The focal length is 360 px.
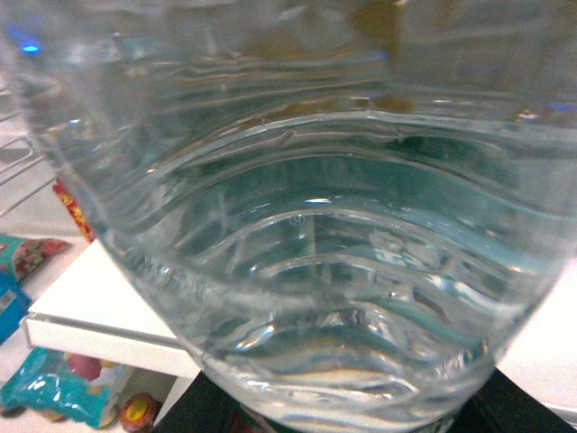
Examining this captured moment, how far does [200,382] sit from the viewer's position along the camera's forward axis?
0.230 ft

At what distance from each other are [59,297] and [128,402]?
254 mm

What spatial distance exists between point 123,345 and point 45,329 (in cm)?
9.0

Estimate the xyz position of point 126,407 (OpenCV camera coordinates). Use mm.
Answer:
(-244, 266, 511)

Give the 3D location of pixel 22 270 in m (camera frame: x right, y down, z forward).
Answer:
(-0.541, 0.094, 0.704)

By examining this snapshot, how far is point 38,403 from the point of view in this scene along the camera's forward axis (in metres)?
0.499

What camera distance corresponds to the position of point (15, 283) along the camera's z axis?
662 mm

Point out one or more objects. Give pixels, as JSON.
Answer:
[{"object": "water", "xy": [297, 226]}]

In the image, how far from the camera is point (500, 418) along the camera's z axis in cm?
6.0

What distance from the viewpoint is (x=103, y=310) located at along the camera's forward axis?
326 mm

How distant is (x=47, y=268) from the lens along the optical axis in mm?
773

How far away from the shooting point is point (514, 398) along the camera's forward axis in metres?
0.064

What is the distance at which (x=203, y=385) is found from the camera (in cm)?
6.7
